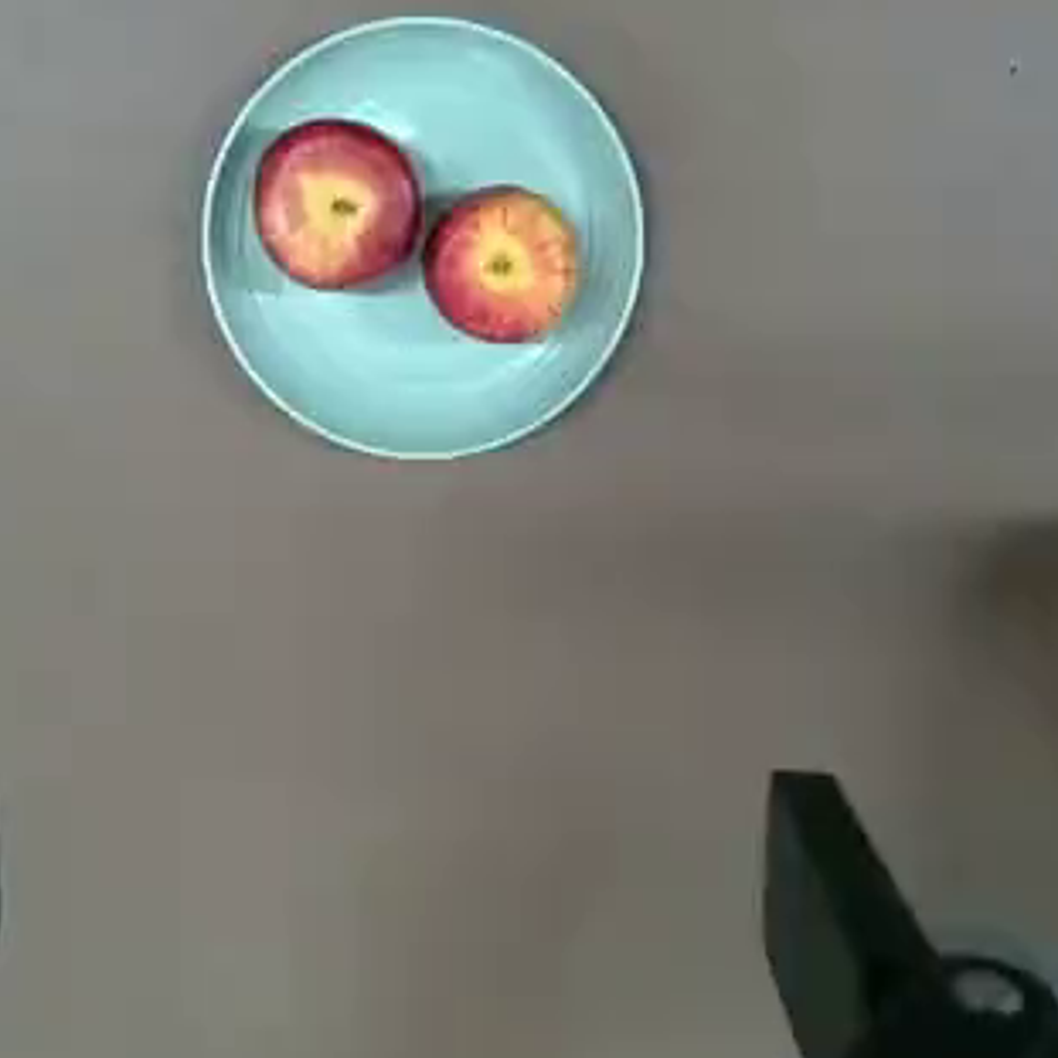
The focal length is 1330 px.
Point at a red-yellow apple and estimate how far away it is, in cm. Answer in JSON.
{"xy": [335, 182], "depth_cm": 54.3}
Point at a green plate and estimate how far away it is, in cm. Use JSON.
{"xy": [365, 369], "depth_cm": 61.5}
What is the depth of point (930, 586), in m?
0.65
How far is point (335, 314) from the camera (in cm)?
61.1
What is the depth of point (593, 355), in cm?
60.9
